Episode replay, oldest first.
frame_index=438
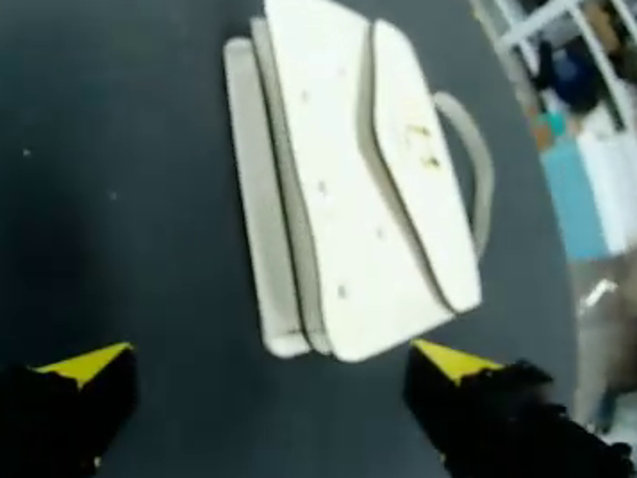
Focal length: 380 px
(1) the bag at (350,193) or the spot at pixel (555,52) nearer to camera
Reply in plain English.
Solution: The bag at (350,193) is the nearer one.
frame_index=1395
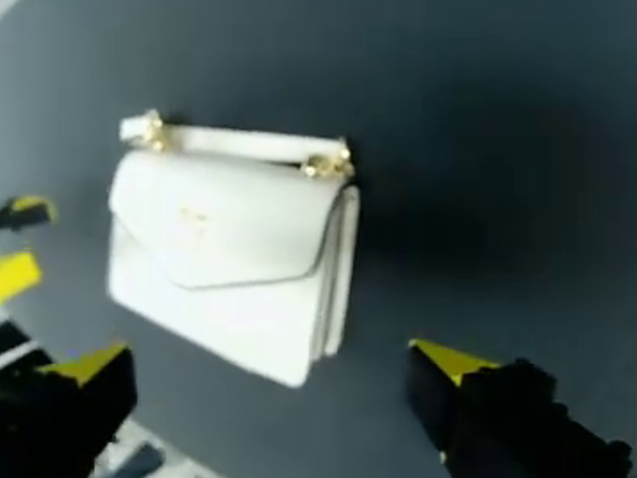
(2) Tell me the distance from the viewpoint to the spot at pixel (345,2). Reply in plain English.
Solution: It's 23.0 cm away.
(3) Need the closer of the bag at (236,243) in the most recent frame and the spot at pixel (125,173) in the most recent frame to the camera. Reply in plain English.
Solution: The bag at (236,243) in the most recent frame, by the look of it.
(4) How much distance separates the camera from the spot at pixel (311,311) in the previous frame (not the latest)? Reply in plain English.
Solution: 16.3 cm.
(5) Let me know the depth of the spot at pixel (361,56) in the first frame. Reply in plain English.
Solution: Estimated at 20.7 cm.
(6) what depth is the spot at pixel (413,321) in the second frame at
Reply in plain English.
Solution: Close to 25.7 cm.
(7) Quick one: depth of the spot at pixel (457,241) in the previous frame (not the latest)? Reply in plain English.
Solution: Looks like 21.9 cm.
